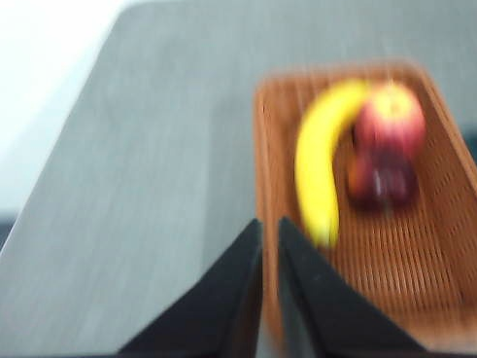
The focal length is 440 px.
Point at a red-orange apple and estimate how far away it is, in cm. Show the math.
Pixel: (391, 120)
Endpoints: (361, 110), (424, 125)
Apparent size = sqrt((424 - 361)**2 + (125 - 110)**2) = 65 px
Physical size ~ 6.2 cm
Depth = focal length * physical size / apparent size = 440 * 6.2 / 65 = 42.0 cm
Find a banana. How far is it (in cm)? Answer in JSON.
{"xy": [335, 109], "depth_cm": 46.3}
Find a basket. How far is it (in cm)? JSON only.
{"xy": [441, 266], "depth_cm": 37.9}
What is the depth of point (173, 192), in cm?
47.1
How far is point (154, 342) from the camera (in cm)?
7.0
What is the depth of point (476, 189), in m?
0.371
